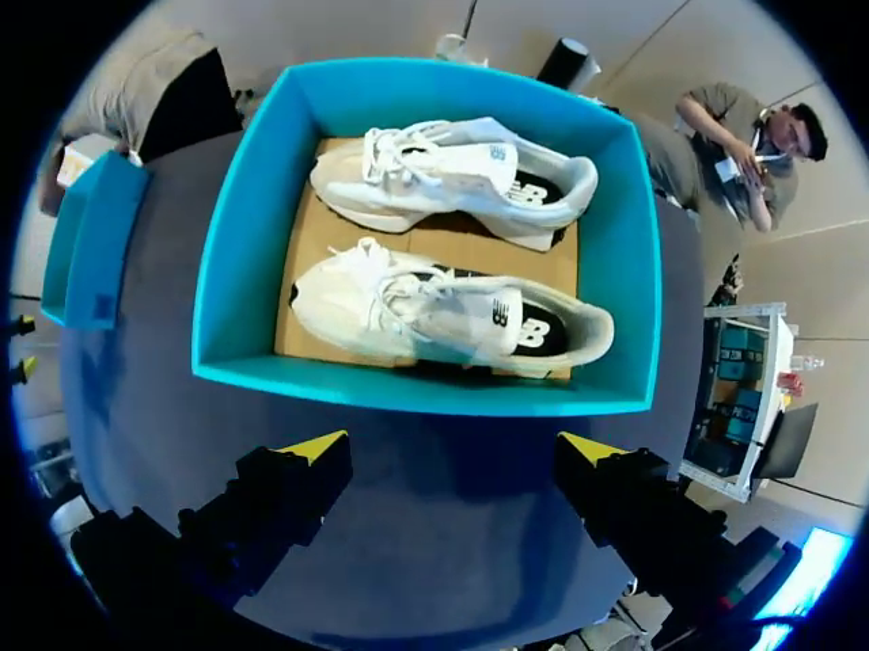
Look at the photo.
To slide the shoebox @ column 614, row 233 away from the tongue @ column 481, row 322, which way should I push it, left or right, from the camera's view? Right.
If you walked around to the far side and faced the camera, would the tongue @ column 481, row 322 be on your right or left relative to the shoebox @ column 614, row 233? Right.
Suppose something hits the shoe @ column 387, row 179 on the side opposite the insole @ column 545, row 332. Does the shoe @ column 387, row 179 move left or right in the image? Right.
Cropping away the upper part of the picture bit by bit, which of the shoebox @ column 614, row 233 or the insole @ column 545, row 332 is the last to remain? The insole.
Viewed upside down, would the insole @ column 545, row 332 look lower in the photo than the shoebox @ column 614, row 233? No.
